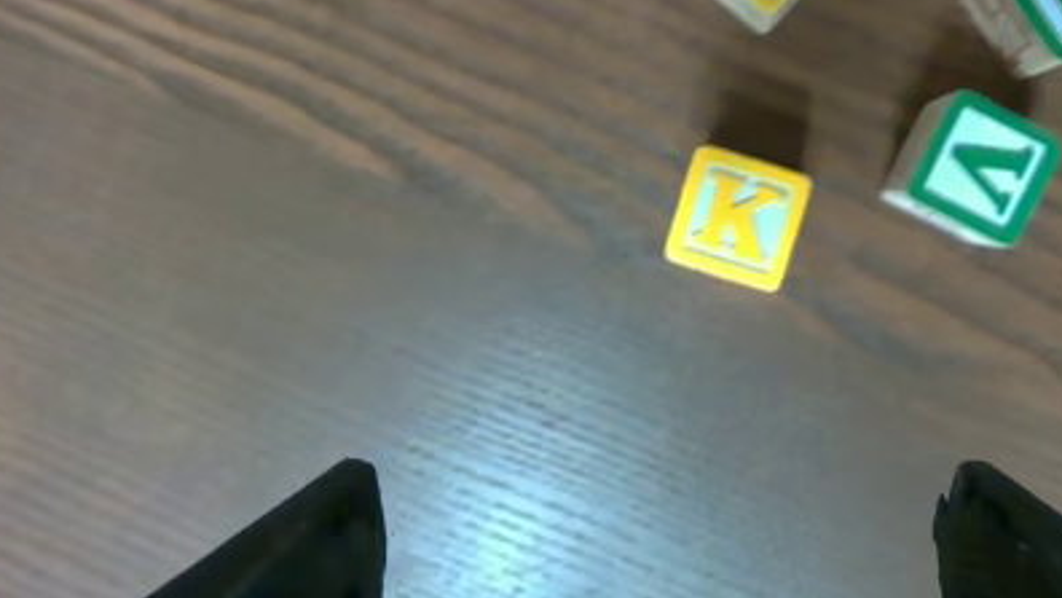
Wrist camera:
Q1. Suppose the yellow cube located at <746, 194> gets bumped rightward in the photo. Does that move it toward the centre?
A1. no

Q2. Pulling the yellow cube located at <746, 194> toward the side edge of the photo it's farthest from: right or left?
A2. left

